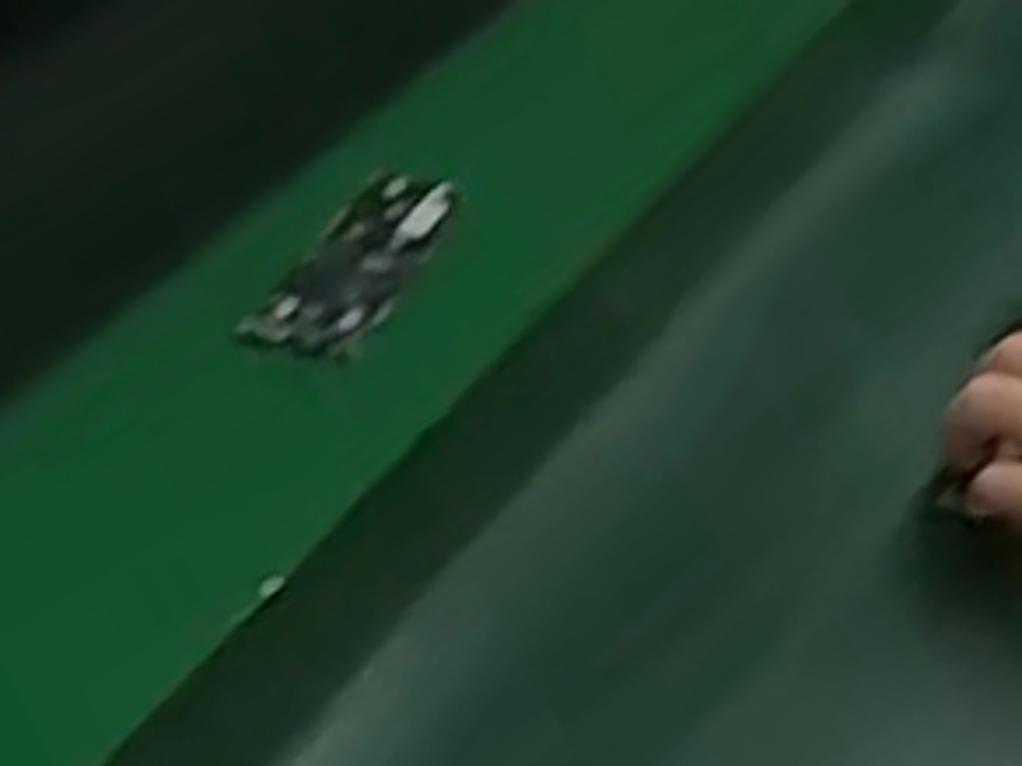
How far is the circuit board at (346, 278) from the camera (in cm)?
78.2
